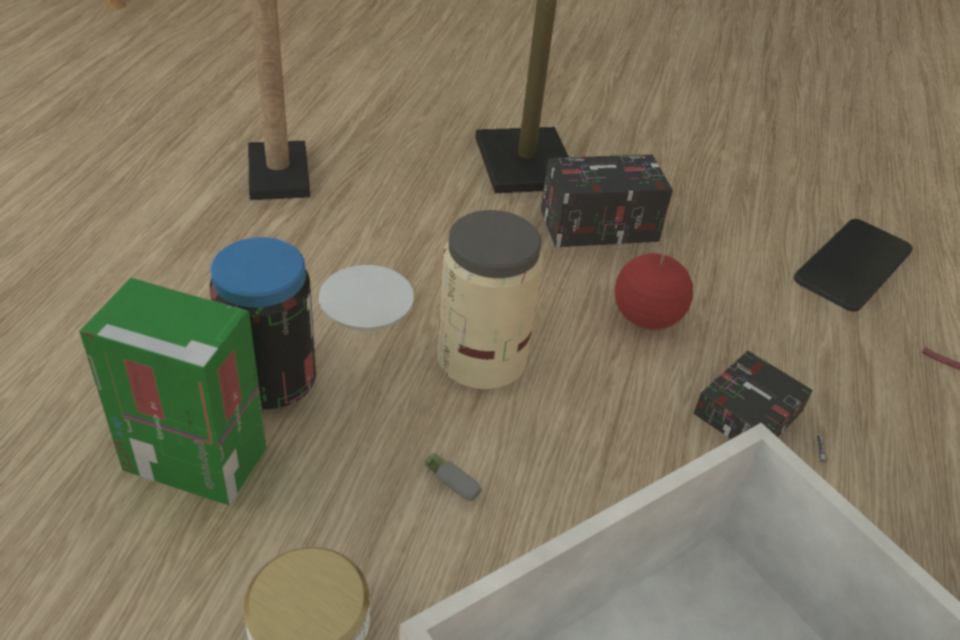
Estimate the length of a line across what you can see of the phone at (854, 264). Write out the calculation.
True size ~ 7.7 cm
Endpoints: (828, 241), (879, 286)
Size in pixels = sqrt((879 - 828)**2 + (286 - 241)**2) = 68 px
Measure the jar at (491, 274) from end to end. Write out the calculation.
True size ~ 15.9 cm
Endpoints: (484, 388), (496, 210)
Size in pixels = sqrt((496 - 484)**2 + (388 - 210)**2) = 178 px
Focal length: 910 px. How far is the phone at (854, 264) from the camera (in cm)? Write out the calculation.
Depth = focal length * true size / size in pixels = 910 * 7.7 / 68 = 103.0 cm
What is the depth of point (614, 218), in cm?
96.7
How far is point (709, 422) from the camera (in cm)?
80.7
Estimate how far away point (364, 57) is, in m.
1.261
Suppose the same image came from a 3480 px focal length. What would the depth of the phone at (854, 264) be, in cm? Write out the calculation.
Depth = focal length * true size / size in pixels = 3480 * 7.7 / 68 = 394.1 cm
